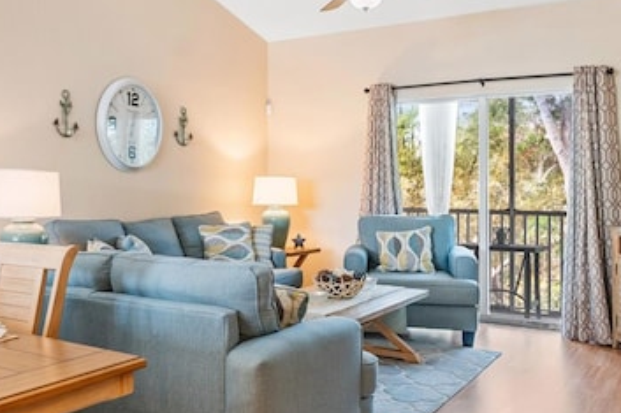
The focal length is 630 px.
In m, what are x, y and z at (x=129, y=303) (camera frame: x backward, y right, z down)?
(-2.32, -0.69, 0.37)

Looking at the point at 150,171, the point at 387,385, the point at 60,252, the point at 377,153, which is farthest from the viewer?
the point at 377,153

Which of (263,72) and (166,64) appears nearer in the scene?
(166,64)

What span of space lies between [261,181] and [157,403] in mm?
3933

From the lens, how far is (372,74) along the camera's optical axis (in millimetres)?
6211

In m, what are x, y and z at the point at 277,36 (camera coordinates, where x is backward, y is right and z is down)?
(-6.55, -0.37, -1.80)

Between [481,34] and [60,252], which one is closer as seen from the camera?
[60,252]

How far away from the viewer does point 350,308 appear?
367cm

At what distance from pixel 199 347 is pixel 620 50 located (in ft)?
14.8

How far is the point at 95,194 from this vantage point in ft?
15.1

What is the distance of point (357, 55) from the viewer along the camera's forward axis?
6268 millimetres

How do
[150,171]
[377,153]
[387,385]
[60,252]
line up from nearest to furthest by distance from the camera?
[60,252] → [387,385] → [150,171] → [377,153]

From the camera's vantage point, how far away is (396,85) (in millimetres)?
6086

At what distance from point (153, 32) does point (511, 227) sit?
3605mm

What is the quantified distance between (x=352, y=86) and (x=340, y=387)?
13.9 feet

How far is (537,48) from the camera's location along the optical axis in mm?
5561

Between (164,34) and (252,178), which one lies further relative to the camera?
(252,178)

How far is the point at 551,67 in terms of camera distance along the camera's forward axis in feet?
18.1

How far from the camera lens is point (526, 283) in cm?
599

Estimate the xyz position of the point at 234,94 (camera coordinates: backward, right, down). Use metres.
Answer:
(-6.20, -0.77, -1.13)

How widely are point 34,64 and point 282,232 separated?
2.82 m

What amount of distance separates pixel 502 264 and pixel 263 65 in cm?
310

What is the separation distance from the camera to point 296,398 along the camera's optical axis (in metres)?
2.25
